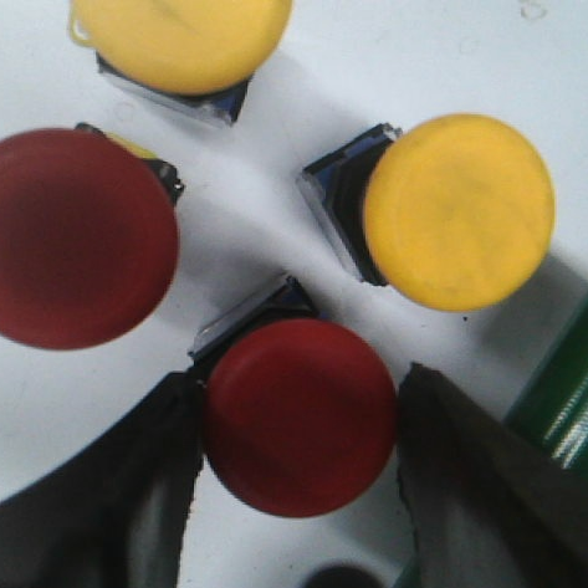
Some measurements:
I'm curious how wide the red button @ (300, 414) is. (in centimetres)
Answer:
roughly 3.6 centimetres
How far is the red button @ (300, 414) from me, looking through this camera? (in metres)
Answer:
roughly 0.113 metres
